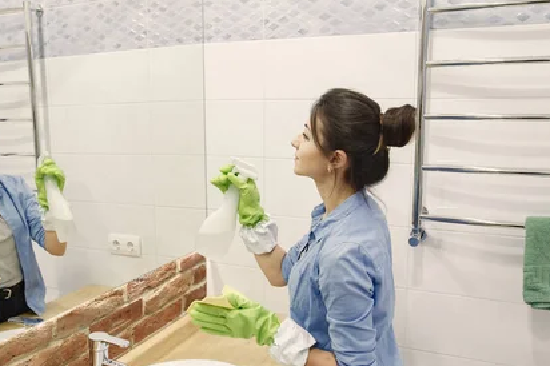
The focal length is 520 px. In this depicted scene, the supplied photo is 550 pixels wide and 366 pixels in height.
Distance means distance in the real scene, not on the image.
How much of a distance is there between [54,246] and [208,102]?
796mm

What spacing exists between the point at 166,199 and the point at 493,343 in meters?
1.10

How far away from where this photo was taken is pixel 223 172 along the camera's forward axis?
1.38m

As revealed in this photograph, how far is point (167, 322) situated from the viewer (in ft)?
5.51

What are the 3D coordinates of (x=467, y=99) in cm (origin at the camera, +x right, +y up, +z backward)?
(53, 23, -150)

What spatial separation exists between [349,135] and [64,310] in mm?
806

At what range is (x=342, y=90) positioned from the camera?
3.98 feet

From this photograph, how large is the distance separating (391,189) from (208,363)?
742mm

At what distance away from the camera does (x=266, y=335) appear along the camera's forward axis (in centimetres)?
116

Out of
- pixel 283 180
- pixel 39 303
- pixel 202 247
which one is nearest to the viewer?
pixel 39 303

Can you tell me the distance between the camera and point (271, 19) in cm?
168

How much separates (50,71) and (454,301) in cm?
129

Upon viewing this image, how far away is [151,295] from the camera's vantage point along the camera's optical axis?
5.24 feet

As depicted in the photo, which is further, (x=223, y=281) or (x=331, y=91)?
(x=223, y=281)

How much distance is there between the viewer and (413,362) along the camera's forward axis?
5.42 ft

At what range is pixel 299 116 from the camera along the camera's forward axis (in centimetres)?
168

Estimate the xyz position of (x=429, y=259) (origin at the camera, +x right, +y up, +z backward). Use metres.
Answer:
(0.46, -0.23, -1.59)

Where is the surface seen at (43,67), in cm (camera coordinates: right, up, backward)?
(-54, 27, -118)

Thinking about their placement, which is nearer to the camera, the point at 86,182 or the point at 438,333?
the point at 86,182

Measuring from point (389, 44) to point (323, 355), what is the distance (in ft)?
2.99

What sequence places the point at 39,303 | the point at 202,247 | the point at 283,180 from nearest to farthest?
the point at 39,303 → the point at 202,247 → the point at 283,180

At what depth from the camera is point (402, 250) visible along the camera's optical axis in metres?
1.62

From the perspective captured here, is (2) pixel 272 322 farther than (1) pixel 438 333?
No
